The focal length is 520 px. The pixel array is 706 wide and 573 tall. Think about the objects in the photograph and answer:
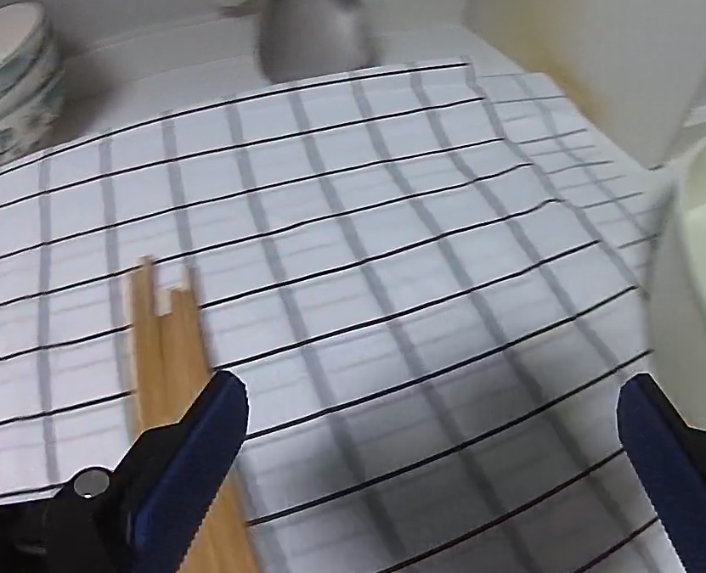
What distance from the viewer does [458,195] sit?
12.55 inches

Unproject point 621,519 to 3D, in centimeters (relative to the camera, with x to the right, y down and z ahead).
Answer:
(11.5, 10.8, 19.5)

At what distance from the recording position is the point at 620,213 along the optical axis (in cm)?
31.7

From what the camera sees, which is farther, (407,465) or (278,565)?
(407,465)

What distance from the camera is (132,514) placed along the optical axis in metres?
0.073

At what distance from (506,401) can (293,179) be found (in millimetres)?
188

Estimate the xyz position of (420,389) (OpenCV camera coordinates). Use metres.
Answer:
(0.031, 0.049, 0.241)

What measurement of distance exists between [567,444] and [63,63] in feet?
1.508

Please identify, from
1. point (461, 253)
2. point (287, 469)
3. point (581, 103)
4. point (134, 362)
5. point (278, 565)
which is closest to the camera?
point (278, 565)

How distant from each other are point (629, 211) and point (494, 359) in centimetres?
16.2

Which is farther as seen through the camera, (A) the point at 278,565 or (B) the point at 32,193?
(B) the point at 32,193

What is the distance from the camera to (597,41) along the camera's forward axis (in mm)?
346

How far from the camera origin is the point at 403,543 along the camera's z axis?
0.196 m

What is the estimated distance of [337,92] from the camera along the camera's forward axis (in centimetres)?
35.7

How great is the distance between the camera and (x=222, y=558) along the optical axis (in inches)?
7.42

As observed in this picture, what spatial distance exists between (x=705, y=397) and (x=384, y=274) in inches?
6.89

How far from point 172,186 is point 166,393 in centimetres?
14.2

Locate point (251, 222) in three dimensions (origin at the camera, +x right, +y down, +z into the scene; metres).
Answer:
(-0.061, -0.037, 0.304)

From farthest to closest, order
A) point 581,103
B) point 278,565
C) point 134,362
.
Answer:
point 581,103 → point 134,362 → point 278,565

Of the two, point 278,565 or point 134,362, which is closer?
point 278,565

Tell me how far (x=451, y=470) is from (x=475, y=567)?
0.149ft

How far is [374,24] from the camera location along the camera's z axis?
18.14 inches

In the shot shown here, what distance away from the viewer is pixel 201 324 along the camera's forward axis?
0.853 feet
